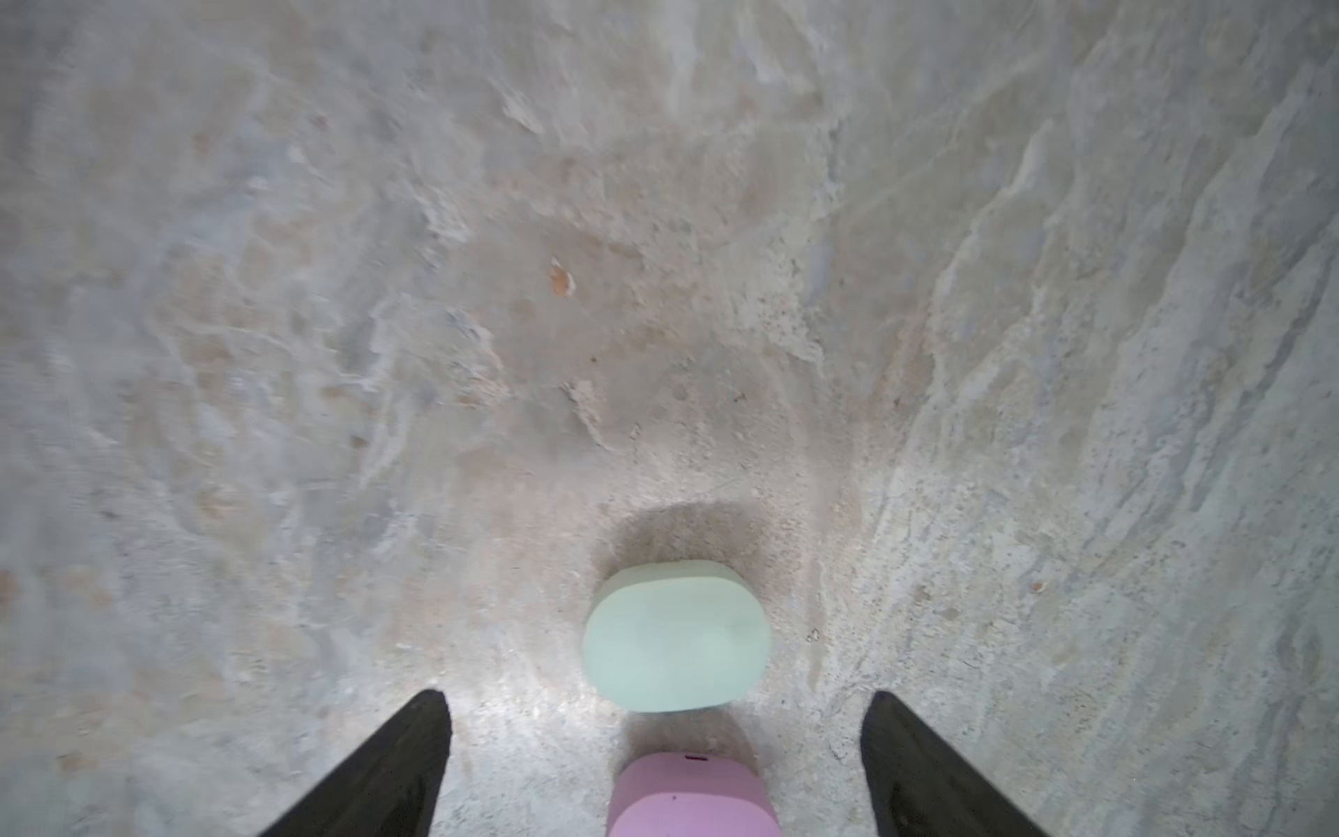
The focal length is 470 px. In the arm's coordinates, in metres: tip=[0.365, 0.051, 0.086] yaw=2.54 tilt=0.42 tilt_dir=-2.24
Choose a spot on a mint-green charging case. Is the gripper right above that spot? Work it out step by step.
Mint-green charging case: pixel (676, 643)
Going straight down, the gripper lands at: (646, 612)
Error right in the picture ≈ 0.010 m
Error up in the picture ≈ -0.009 m
Picture right, in the arm's axes = (cos(yaw), sin(yaw)) = (cos(2.54), sin(2.54)) = (-0.824, 0.566)
Picture up, in the arm's axes = (-sin(yaw), cos(yaw)) = (-0.566, -0.824)
Move = error right · picture right + error up · picture up = 0.010 · (-0.824, 0.566) + (-0.009) · (-0.566, -0.824) = (-0.003, 0.013) m
New position = tip + move = (0.365, 0.051) + (-0.003, 0.013) = (0.362, 0.064) m
Length of the move = √((-0.003)² + 0.013²) = 0.013 m
Lined up (within 0.02 m)? 0.013 < 0.02, so yes
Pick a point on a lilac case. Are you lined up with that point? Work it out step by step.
Lilac case: pixel (681, 794)
Going straight down, the gripper lands at: (646, 612)
Error right in the picture ≈ 0.012 m
Error up in the picture ≈ -0.058 m
Picture right, in the arm's axes = (cos(yaw), sin(yaw)) = (cos(2.54), sin(2.54)) = (-0.824, 0.566)
Picture up, in the arm's axes = (-sin(yaw), cos(yaw)) = (-0.566, -0.824)
Move = error right · picture right + error up · picture up = 0.012 · (-0.824, 0.566) + (-0.058) · (-0.566, -0.824) = (0.023, 0.055) m
New position = tip + move = (0.365, 0.051) + (0.023, 0.055) = (0.388, 0.106) m
Length of the move = √(0.023² + 0.055²) = 0.060 m
Lined up (within 0.02 m)? 0.060 ≥ 0.02, so no
